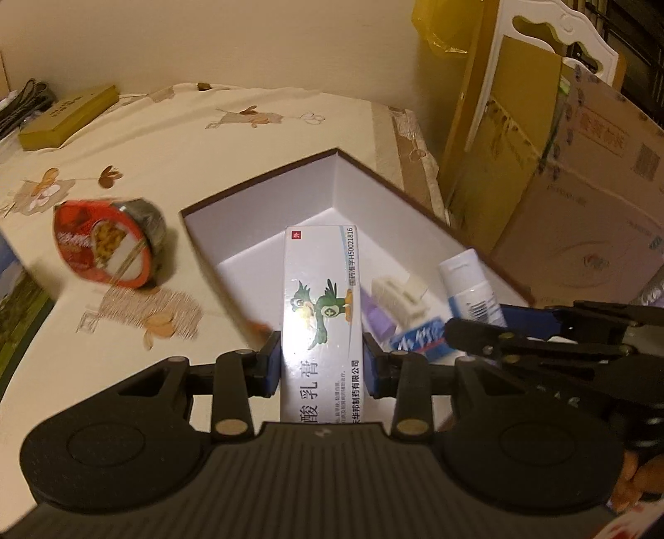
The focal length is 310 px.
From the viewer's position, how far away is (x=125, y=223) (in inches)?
13.23

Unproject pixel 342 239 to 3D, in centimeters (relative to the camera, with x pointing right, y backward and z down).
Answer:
(1.0, -15.8, -1.2)

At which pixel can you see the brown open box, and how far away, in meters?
(264, 199), 0.413 meters

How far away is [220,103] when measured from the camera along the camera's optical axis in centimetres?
79.2

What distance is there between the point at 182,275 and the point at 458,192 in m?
0.543

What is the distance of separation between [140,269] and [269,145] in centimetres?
41.9

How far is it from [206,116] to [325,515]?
904 mm

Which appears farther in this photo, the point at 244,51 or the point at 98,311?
the point at 244,51

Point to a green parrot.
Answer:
(320, 299)

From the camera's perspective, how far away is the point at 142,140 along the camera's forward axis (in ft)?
2.207

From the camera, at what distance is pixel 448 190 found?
614 mm

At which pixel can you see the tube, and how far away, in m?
(468, 285), 0.166 m

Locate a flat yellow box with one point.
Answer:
(66, 116)

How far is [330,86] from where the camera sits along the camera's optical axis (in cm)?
85.1

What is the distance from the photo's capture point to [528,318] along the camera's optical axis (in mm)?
164

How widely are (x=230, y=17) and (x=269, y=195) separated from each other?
2.468 feet

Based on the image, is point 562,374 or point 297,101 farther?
point 297,101

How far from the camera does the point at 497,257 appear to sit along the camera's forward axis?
1.318ft

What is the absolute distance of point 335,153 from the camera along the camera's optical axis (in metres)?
0.442

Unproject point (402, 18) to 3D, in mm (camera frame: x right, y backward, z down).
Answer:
(224, -646, -688)

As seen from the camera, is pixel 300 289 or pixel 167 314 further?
pixel 167 314

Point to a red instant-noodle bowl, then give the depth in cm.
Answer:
[103, 244], 35.5 cm
